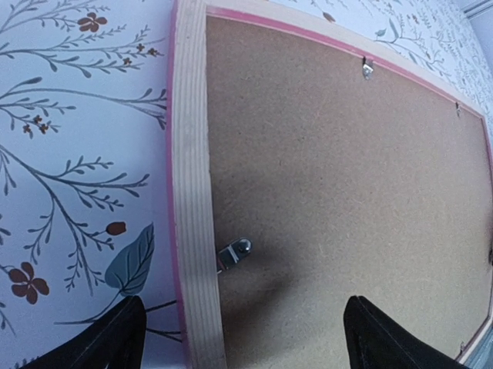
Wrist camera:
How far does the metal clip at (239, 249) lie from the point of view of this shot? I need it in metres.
~0.118 metres
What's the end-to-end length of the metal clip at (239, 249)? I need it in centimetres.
~1.9 centimetres
